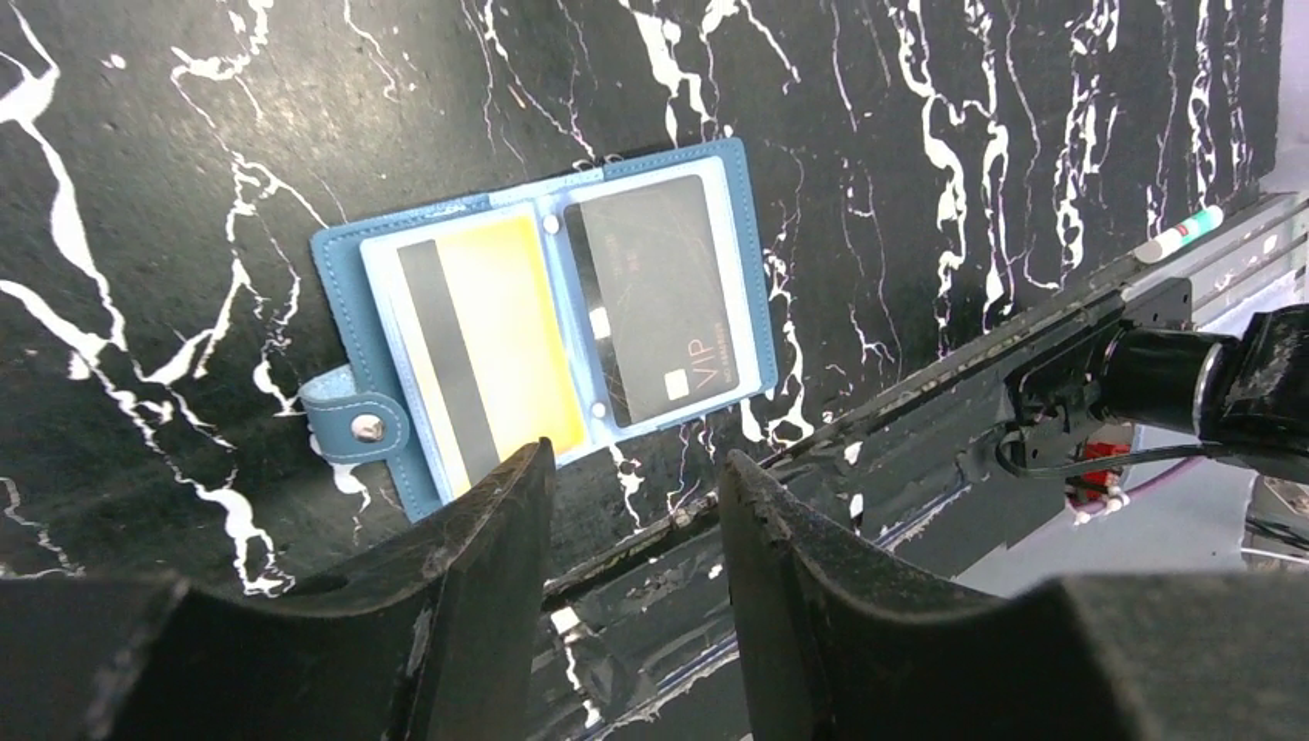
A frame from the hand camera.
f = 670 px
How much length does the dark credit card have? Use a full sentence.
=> The actual length of the dark credit card is close to 8.5 centimetres.
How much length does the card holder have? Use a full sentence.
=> The actual length of the card holder is close to 17.1 centimetres.
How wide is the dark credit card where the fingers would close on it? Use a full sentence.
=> In reality, the dark credit card is 5.2 centimetres wide.
